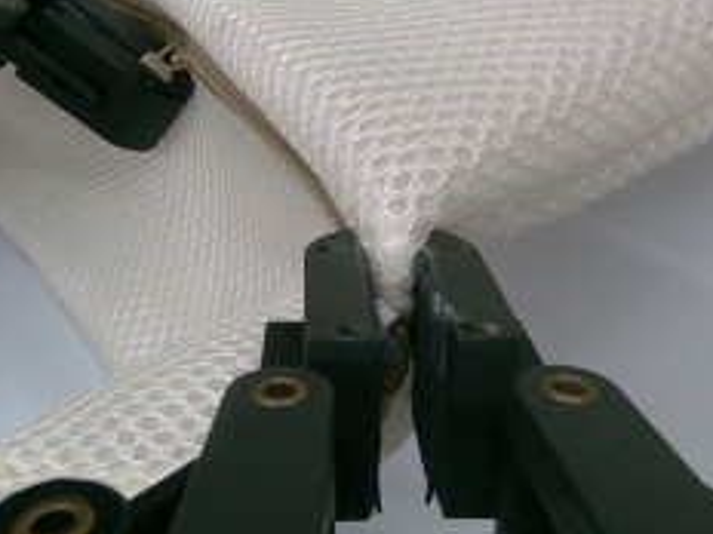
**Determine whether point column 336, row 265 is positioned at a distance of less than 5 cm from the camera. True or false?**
False

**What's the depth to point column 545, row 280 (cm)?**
Approx. 17.5 cm

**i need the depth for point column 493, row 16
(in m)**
Approx. 0.152 m

